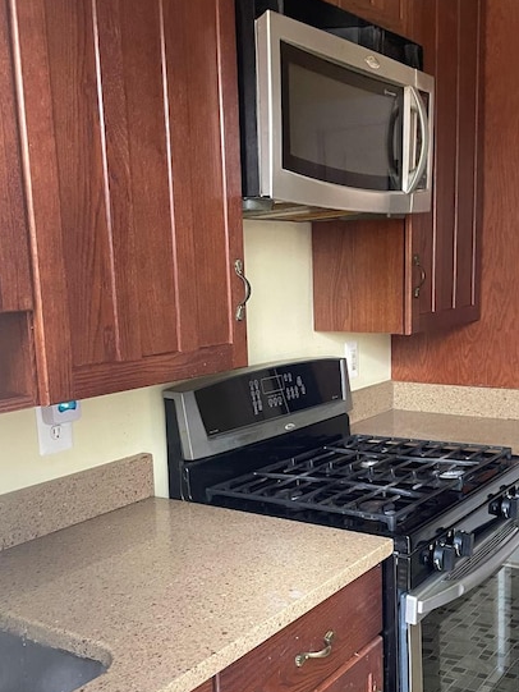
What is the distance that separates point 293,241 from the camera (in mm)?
2480

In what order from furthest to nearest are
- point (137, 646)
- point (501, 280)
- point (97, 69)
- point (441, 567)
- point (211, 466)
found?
point (501, 280)
point (211, 466)
point (441, 567)
point (97, 69)
point (137, 646)

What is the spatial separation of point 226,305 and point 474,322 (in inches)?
54.5

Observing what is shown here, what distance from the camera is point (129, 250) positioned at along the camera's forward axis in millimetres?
1457

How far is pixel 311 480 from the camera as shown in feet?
6.54

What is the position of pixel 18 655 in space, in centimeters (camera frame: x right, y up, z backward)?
(-39, -50, -129)

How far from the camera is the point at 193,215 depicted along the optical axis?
5.20 feet

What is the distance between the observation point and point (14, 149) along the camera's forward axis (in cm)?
126

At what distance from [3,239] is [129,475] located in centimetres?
77

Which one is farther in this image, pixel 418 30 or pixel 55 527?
pixel 418 30

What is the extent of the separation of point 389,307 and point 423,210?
0.37 meters

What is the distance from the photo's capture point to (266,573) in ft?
4.65

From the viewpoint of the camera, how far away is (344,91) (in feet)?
6.10

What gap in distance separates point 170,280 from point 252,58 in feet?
1.63

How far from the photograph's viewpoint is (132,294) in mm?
1469

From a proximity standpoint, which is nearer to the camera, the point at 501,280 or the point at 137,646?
the point at 137,646

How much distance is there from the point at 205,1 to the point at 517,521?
1.43 metres

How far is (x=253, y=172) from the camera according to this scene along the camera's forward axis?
1.69 meters

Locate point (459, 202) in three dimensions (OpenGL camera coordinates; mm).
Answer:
(648, 461, -2603)

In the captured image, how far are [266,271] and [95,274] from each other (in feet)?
3.35

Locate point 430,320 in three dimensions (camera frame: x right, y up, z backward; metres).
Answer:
(0.54, 0.08, -2.52)

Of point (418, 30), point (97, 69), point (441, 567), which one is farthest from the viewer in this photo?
point (418, 30)

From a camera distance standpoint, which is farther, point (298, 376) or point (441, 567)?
point (298, 376)
